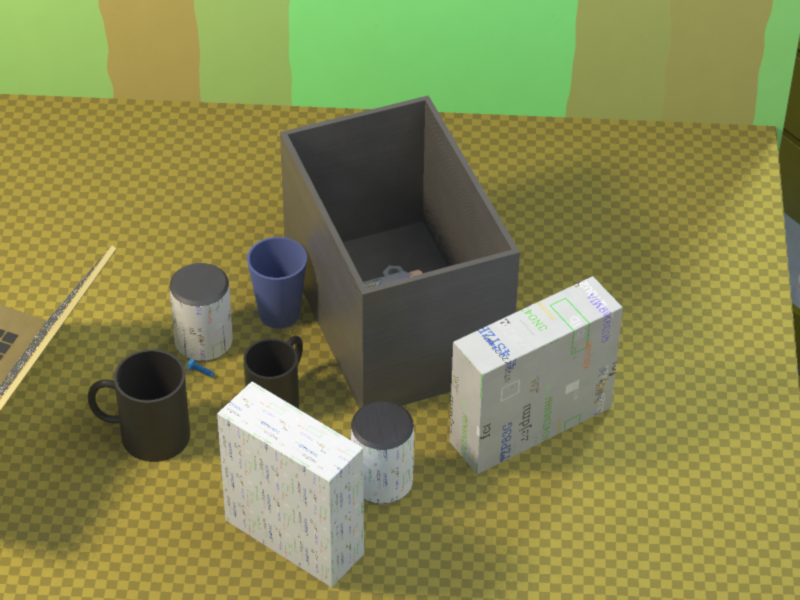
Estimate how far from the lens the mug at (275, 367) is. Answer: approx. 2.83 m
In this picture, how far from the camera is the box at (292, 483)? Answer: approx. 2.56 m
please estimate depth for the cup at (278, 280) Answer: approx. 2.85 m
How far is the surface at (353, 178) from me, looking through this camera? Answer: approx. 2.95 m
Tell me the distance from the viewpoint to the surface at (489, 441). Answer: approx. 2.73 m
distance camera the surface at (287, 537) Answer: approx. 2.64 m
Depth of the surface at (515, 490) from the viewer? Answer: approx. 2.75 m
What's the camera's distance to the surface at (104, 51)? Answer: approx. 3.17 m
